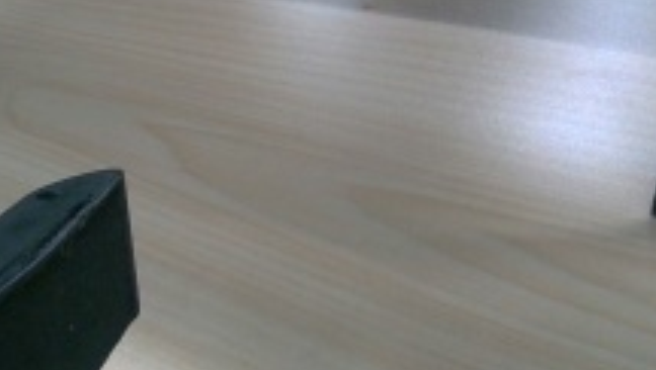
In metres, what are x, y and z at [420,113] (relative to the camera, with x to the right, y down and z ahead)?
(0.030, -0.023, 0.212)

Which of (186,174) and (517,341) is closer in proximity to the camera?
(517,341)

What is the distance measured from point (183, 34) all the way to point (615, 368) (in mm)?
207

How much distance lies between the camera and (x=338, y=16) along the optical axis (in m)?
0.274

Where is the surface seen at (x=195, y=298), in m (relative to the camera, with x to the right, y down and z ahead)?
(-0.031, 0.027, 0.159)

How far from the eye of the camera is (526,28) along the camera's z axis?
0.831 feet

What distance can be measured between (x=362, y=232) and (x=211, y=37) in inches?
5.23

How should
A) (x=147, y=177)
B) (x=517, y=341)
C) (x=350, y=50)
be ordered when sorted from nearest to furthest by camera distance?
1. (x=517, y=341)
2. (x=147, y=177)
3. (x=350, y=50)

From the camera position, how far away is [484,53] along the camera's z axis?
0.240 metres

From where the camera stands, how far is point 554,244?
162 millimetres

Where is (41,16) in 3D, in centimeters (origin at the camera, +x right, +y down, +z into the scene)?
(-12.7, -7.5, 29.8)

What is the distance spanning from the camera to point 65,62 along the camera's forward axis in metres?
0.262

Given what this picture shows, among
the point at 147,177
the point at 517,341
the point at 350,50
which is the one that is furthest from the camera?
the point at 350,50

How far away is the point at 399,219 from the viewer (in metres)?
0.173

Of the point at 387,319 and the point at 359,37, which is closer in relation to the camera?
the point at 387,319

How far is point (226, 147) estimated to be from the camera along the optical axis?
207 millimetres

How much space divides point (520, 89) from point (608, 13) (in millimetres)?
73

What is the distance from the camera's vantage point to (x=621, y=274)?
15.2 cm

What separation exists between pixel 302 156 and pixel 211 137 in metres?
0.032

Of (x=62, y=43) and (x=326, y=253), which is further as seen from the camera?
(x=62, y=43)

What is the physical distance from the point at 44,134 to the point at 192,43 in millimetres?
71

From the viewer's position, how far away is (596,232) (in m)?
0.164

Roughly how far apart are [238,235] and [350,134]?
0.052m
